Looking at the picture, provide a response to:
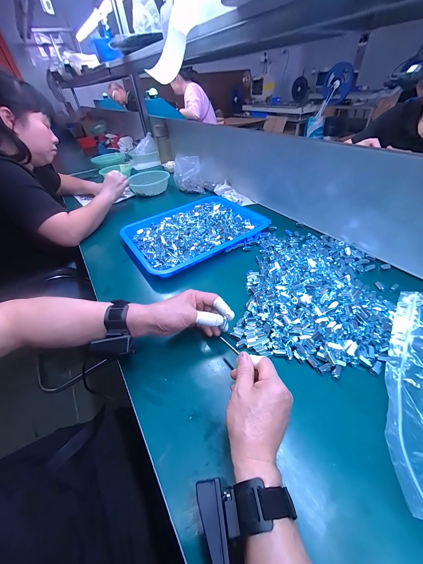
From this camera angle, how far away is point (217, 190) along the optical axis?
877 mm

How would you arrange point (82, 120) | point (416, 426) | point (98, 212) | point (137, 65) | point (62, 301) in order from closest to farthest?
point (416, 426)
point (62, 301)
point (98, 212)
point (137, 65)
point (82, 120)

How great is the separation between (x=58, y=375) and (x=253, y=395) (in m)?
1.225

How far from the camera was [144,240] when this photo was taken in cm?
64.1

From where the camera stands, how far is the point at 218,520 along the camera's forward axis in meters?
0.214

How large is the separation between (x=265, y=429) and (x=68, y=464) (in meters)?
0.358

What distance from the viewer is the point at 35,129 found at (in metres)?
0.708

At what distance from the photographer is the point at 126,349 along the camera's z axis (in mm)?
326

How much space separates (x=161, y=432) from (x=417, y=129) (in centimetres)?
128.0

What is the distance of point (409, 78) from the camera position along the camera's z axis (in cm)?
65.7

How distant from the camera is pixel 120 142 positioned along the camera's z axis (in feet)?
5.348

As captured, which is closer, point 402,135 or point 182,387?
point 182,387

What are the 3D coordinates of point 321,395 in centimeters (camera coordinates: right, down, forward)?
(16.5, 17.1, 32.4)

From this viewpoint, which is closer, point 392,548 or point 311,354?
point 392,548

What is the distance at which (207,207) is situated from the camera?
73.1 cm

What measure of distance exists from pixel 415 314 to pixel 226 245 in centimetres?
39.1

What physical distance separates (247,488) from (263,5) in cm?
71.3

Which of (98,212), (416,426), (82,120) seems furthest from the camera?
(82,120)

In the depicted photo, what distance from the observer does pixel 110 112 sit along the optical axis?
6.035 ft

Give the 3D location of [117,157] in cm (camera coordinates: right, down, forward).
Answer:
(-54.5, -71.9, 124.9)

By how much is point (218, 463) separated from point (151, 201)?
36.07 inches

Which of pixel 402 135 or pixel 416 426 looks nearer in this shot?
pixel 416 426

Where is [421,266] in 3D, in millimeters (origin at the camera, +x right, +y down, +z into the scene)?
(450, -33, 463)
